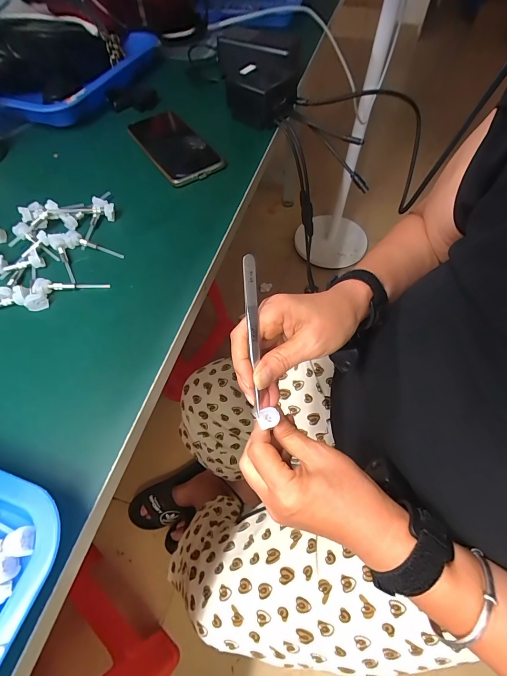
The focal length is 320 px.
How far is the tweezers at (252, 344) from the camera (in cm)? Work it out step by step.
Edges: (248, 253), (257, 412)
Physical size parallel to the image plane: about 12.8 cm
Apparent size = sqrt((257 - 248)^2 + (412 - 253)^2) = 159 px
Distance = focal length * physical size / apparent size = 320 * 12.8 / 159 = 25.8 cm
